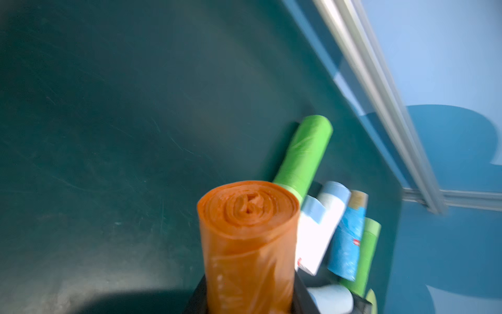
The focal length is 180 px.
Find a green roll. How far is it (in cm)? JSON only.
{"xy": [312, 134], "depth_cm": 24.3}
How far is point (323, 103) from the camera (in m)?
0.326
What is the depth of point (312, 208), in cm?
24.3
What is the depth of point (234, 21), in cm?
21.7
